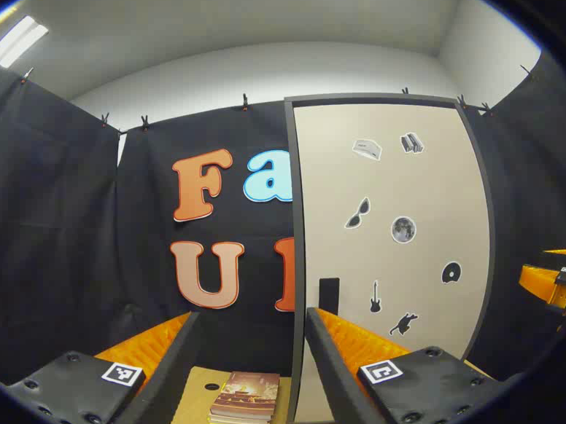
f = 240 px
estimated depth of point (x=125, y=255): 825 mm
the white wall @ (x=253, y=73) z-depth: 1470 mm
measured depth of point (x=171, y=82): 1535 mm
